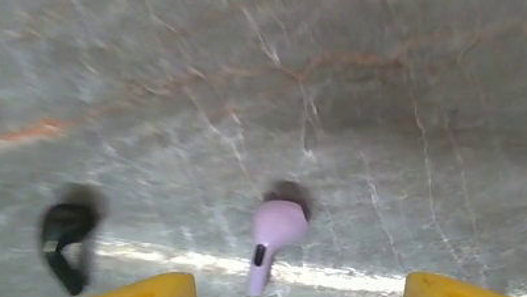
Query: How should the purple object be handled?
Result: Grip it gently by its sides, since it is small and smooth and could slip or be damaged if squeezed hard.
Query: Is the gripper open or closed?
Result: The gripper is open, with its two fingers spread apart.
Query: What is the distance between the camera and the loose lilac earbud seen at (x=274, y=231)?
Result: 150 millimetres
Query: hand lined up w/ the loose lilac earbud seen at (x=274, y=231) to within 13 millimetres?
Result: no
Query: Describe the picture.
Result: A lilac earbud and a blurry black one lie on a grey, marble-like surface with white and rusty veins, with two yellow gripper fingertips at the bottom edge.
